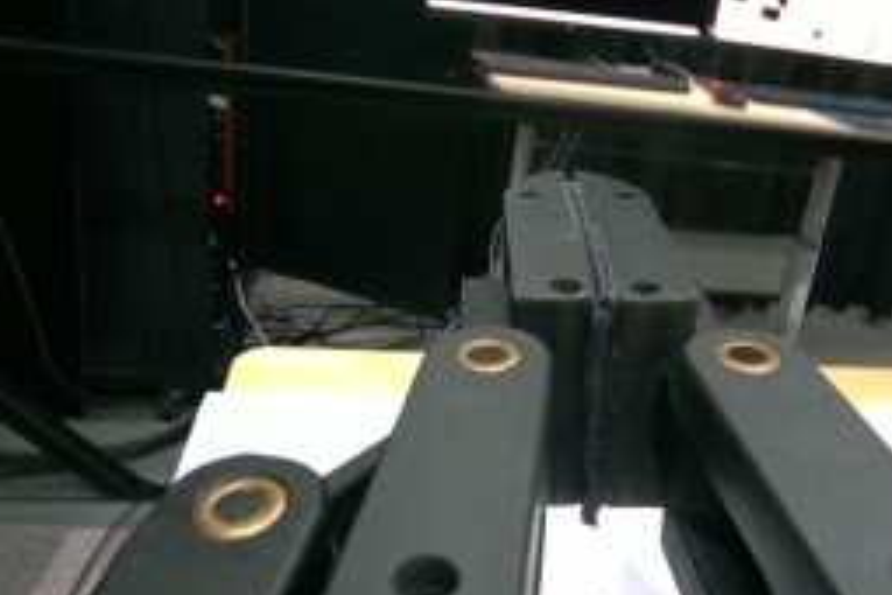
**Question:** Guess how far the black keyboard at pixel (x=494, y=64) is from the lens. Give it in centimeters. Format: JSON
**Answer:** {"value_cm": 147.8}

